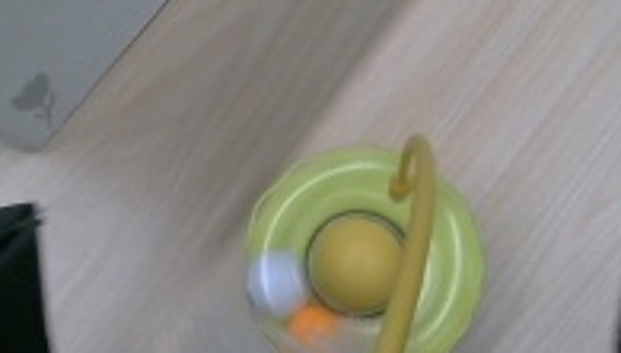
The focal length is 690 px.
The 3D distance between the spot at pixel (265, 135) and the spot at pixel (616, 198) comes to fifteen centimetres.
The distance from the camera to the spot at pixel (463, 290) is twenty-four centimetres.
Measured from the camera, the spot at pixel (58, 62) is twenty-seven centimetres away.
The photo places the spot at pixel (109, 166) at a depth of thirty-one centimetres.
